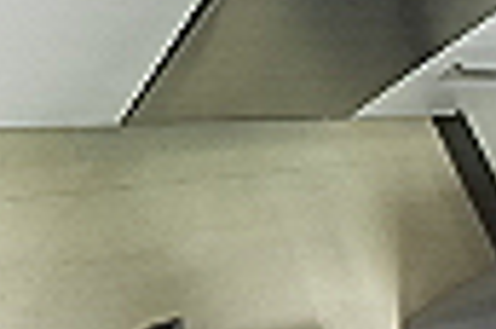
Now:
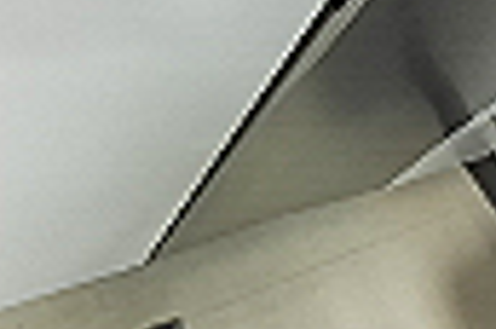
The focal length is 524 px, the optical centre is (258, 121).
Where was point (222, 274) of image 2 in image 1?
[188, 156]
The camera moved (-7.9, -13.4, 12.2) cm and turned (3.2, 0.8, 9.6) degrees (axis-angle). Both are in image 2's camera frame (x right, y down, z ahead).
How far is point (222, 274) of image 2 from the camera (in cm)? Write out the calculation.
In image 1: (188, 156)
Lens distortion: small
Corrected for the turn = (188, 156) rotated by (-3.2, -0.8, -9.6) degrees = (189, 197)
Disparity in y = 197 - 274 = -77 px
Pixels from centre = 197 - 121 = 76 px
Depth = (focal length * move down - pixels from centre * move ahead) / disparity = (524 * (-13.4) - 76 * 12.2) / (-77) = (-7021.6 - 927.2) / (-77) = -7948.8 / (-77) = 103.2 cm
